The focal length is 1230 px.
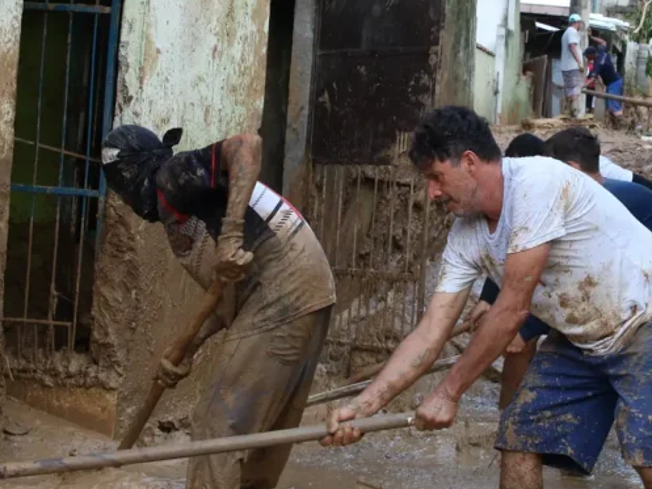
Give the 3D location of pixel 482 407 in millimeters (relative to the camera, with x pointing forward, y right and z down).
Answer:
(7145, 909, 947)

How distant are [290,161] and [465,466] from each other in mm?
2914

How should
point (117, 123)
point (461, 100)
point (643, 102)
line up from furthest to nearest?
point (643, 102) → point (461, 100) → point (117, 123)

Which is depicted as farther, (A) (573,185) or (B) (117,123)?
(B) (117,123)

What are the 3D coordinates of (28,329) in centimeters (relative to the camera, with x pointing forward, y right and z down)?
(629, -150, 43)

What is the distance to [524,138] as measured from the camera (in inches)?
218

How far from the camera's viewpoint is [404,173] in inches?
319

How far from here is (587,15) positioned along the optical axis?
63.6 feet

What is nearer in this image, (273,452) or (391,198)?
(273,452)

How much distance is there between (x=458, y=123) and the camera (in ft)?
11.8

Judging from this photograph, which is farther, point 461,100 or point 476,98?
point 476,98

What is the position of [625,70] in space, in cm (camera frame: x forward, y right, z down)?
(2589, 638, -372)

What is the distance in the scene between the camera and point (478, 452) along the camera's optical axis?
20.0ft

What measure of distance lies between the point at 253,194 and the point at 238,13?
2353 mm

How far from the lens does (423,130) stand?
361cm

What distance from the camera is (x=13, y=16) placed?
17.0 feet

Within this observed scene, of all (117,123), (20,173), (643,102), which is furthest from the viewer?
(643,102)

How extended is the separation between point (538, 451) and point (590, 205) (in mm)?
822

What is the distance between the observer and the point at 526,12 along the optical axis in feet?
74.5

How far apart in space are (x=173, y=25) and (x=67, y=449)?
6.85 ft

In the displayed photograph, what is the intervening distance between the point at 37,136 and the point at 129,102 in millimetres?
617

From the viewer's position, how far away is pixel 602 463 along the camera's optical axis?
19.1 feet

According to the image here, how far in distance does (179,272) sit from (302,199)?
6.55 feet
